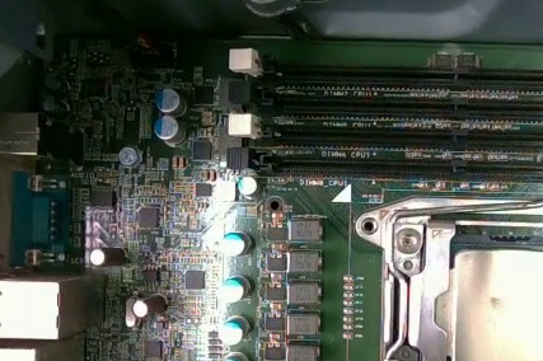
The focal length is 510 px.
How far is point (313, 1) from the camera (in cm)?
15.5
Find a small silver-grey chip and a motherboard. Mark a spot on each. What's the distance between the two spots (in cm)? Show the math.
Small silver-grey chip: pixel (302, 229), depth: about 16.5 cm
Motherboard: pixel (494, 238), depth: about 16.9 cm
Gap across the image: about 6.4 cm
Depth gap = 16.9 - 16.5 = 0.4 cm
Straight-line distance = sqrt(gap across the image^2 + depth gap^2) = sqrt(6.4^2 + 0.4^2) = 6.4 cm
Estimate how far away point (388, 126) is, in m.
0.170
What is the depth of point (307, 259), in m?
0.165
